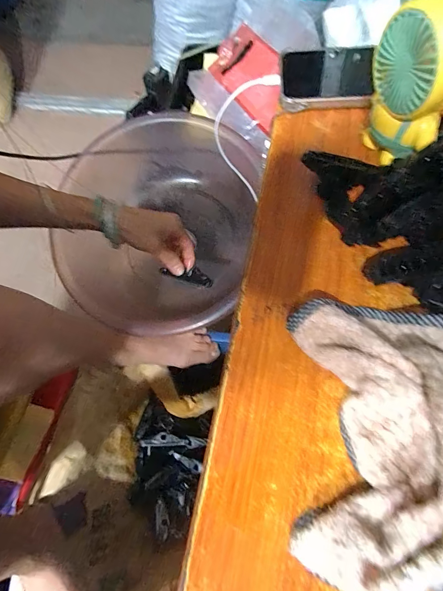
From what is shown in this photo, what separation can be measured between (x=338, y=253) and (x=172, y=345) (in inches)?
12.86

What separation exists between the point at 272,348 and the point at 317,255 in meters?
0.083

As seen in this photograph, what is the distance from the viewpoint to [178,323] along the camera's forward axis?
48.7cm

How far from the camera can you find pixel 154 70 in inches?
38.27

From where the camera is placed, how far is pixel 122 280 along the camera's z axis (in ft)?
2.068

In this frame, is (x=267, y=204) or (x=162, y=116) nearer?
(x=267, y=204)

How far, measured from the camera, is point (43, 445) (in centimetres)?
48.0

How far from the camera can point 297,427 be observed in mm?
197

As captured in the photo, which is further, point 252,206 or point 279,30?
point 279,30

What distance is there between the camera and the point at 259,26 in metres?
0.784

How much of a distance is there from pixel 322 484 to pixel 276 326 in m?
0.101

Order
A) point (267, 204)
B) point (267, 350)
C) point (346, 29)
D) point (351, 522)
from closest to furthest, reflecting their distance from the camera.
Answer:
1. point (351, 522)
2. point (267, 350)
3. point (267, 204)
4. point (346, 29)

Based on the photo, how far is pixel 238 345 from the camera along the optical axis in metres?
0.224

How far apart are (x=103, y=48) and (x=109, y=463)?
1.582 metres

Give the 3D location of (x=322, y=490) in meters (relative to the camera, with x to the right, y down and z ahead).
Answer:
(0.059, 0.113, 0.181)

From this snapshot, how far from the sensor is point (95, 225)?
15.56 inches

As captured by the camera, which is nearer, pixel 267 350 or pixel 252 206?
pixel 267 350

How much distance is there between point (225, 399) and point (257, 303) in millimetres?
72

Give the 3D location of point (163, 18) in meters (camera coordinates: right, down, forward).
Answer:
(-0.175, -0.849, 1.029)

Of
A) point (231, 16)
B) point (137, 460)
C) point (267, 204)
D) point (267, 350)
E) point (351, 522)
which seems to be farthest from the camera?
point (231, 16)

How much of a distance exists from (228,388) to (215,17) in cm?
115.9

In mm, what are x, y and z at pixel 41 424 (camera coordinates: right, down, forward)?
(-265, 194, 493)

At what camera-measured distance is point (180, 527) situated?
1.764 feet
